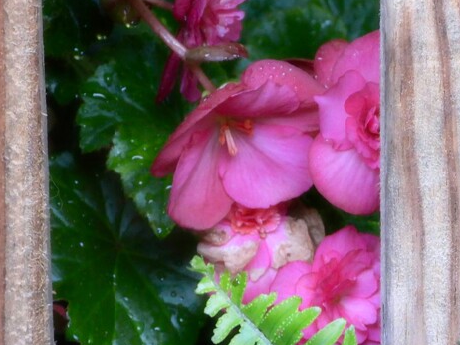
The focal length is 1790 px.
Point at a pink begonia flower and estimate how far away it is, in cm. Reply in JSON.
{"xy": [201, 14], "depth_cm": 91.9}
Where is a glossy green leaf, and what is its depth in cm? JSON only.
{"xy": [117, 287], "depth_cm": 95.5}
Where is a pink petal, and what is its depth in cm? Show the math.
Pixel: (199, 185)
Opposite edges: (196, 230), (204, 129)
Apparent size = sqrt((204 - 196)^2 + (230 - 129)^2) = 101 px
Actual size: about 5.0 cm
Depth = focal length * actual size / apparent size = 1790 * 5.0 / 101 = 88.6 cm
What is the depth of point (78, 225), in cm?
96.4
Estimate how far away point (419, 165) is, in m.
0.80
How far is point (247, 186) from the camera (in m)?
0.90
